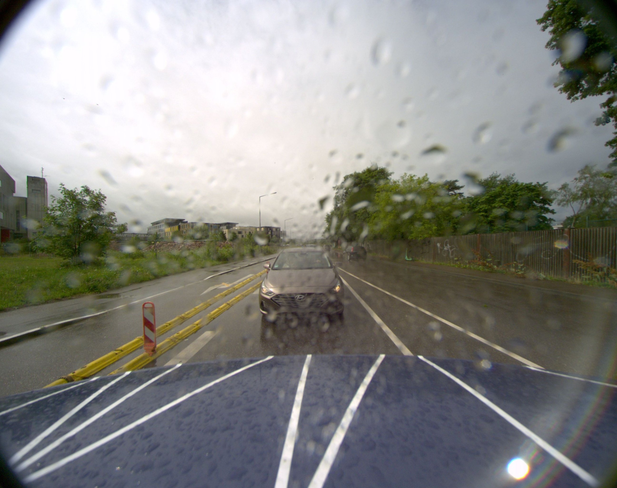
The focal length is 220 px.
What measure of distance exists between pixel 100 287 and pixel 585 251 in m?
17.7

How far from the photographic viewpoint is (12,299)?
6157 millimetres

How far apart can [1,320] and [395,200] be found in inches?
852

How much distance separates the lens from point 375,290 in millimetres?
7742

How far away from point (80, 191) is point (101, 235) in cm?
289

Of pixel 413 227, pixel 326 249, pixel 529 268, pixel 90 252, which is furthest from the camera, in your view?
pixel 326 249

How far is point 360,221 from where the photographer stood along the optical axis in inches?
1135

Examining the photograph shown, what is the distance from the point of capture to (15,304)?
5685 mm

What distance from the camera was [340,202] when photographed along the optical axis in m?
41.0

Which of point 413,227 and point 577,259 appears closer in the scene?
point 577,259

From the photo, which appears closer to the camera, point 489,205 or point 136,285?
point 136,285

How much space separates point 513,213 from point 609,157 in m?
49.5

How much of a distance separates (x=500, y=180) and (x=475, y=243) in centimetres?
5860

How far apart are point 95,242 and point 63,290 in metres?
8.28

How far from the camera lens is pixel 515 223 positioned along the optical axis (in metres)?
48.2

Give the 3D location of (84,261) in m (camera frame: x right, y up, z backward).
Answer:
(-14.64, -0.97, -14.06)

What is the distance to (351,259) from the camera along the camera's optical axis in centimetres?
2077

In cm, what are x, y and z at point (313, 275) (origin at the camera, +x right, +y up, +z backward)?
(8, -69, -515)

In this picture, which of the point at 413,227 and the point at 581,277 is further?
the point at 413,227

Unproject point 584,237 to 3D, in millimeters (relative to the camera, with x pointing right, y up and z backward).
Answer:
(10175, 316, -8015)

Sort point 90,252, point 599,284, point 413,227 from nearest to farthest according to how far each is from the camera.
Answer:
point 599,284 → point 90,252 → point 413,227

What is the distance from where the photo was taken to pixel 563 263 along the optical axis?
8.62m

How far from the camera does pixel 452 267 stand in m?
14.2
